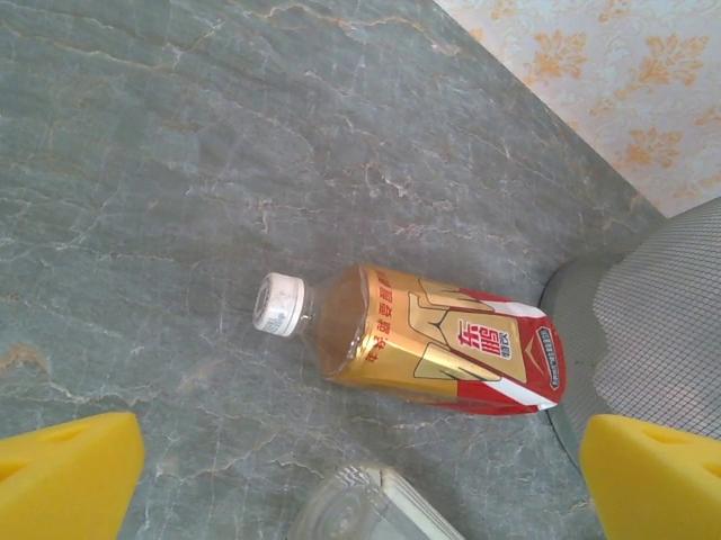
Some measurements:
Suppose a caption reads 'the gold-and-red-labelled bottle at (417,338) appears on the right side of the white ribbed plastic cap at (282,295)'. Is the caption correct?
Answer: Yes
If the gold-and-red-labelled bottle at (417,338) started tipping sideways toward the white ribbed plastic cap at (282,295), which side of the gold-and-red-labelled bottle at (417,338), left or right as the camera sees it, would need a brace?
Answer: Left
